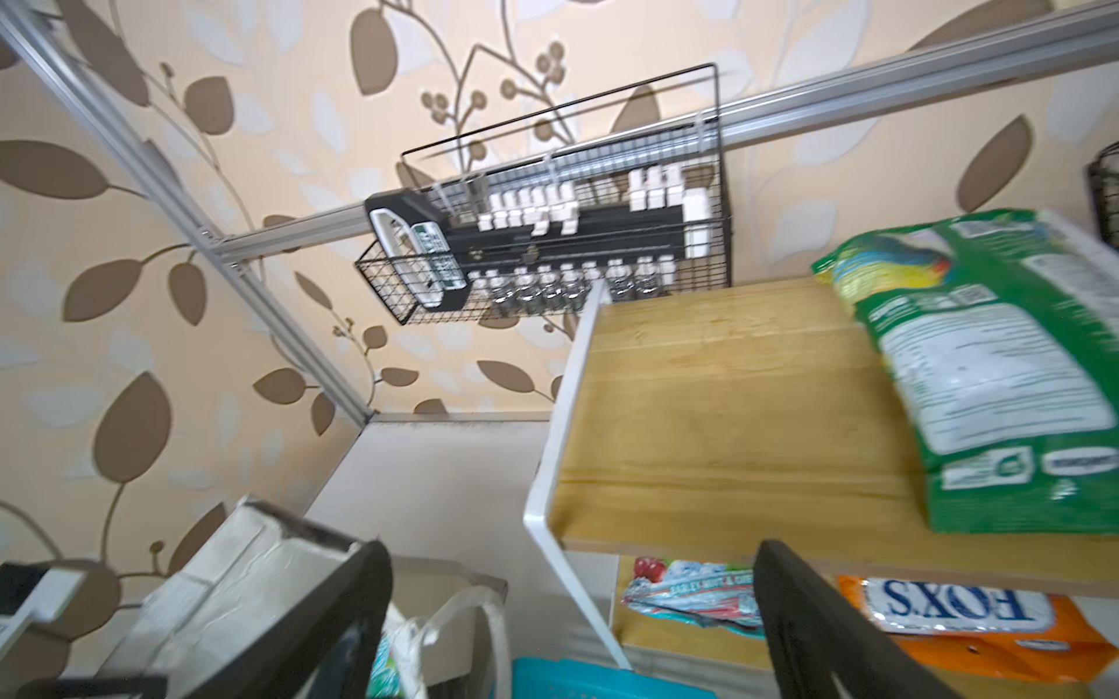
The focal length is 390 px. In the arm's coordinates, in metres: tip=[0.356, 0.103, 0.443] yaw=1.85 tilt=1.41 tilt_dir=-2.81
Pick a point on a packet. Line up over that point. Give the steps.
Packet: at (977, 299)
Spot straight below the gripper: (644, 693)
Error right in the image ≈ 0.183 m
Error up in the image ≈ 0.109 m
Image right, in the arm's axes = (cos(yaw), sin(yaw)) = (cos(1.85), sin(1.85)) = (-0.276, 0.961)
Image up, in the arm's axes = (-sin(yaw), cos(yaw)) = (-0.961, -0.276)
Move = error right × image right + error up × image up = 0.183 × (-0.276, 0.961) + 0.109 × (-0.961, -0.276) = (-0.155, 0.146) m
New position = tip + move = (0.356, 0.103) + (-0.155, 0.146) = (0.201, 0.249) m
Length of the move = √((-0.155)² + 0.146²) = 0.213 m
Lined up to begin with (within 0.02 m)? 0.213 ≥ 0.02, so no
